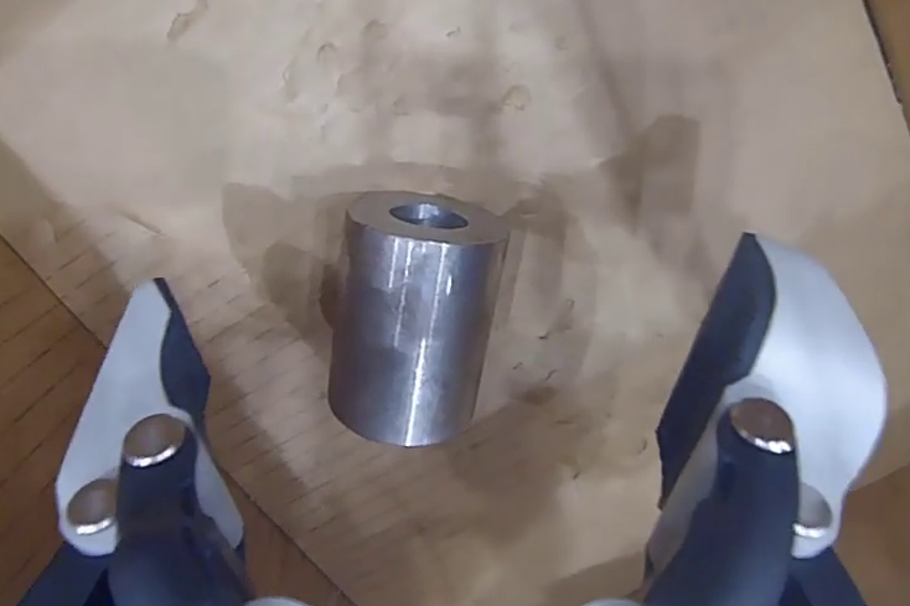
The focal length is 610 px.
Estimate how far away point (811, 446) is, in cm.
7.8
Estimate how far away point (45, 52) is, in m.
0.140
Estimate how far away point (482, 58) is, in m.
0.146
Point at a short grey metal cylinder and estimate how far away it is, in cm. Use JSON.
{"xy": [420, 280], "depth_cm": 12.4}
